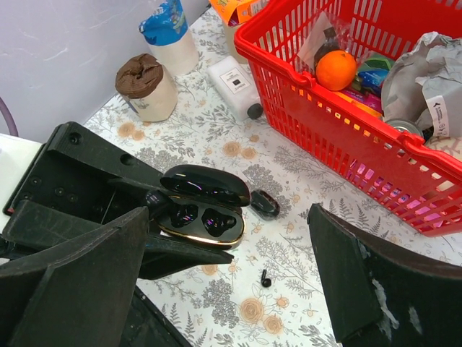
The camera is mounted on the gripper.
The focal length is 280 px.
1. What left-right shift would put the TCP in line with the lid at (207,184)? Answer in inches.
I'd say 0.5 inches left.
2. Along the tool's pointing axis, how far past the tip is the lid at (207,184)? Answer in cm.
Something like 1.6 centimetres.
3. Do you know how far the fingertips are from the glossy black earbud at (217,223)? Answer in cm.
Approximately 1.8 centimetres.
